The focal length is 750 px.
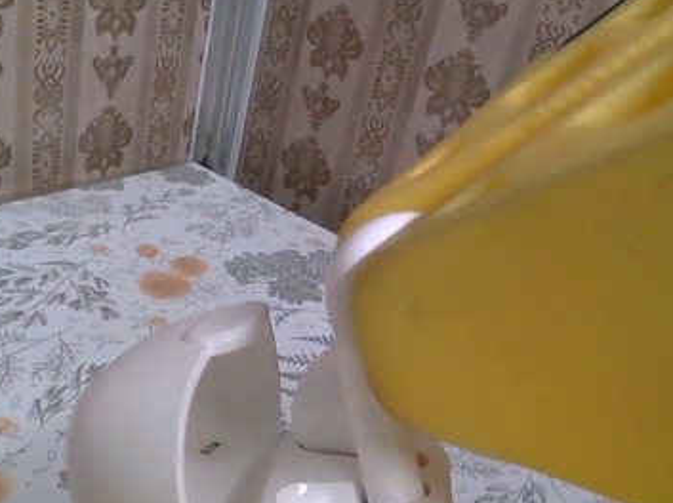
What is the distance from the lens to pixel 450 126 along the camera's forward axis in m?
0.715

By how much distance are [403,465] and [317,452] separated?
11 millimetres

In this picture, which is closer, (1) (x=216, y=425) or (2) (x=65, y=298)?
(1) (x=216, y=425)

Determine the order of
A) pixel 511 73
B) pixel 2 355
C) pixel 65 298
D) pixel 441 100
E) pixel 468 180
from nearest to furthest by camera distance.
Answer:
pixel 468 180 → pixel 2 355 → pixel 65 298 → pixel 511 73 → pixel 441 100

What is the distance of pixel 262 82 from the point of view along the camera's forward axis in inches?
32.59

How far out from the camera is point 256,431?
0.081m

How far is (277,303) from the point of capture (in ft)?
1.919

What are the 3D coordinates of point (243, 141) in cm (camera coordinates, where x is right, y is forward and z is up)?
(-10.7, 86.3, 12.4)

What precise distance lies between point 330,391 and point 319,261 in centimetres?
59.5

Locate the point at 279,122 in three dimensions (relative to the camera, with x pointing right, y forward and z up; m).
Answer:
(-0.063, 0.830, 0.140)

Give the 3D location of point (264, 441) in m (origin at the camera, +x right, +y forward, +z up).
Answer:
(-0.008, 0.082, -0.021)

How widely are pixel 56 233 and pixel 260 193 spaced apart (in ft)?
0.984

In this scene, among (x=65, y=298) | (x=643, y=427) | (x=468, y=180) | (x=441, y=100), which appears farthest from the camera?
(x=441, y=100)

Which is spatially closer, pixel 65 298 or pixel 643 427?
pixel 643 427

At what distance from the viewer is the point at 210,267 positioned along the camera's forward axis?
2.023 ft

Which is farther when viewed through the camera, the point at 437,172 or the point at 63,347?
the point at 63,347

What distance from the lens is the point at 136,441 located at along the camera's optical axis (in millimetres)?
60

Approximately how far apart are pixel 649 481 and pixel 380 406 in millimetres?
25

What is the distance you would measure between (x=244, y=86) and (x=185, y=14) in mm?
100

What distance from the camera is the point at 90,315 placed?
0.515 m

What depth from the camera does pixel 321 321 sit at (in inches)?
22.89

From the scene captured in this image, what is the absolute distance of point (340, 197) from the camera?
0.806 meters
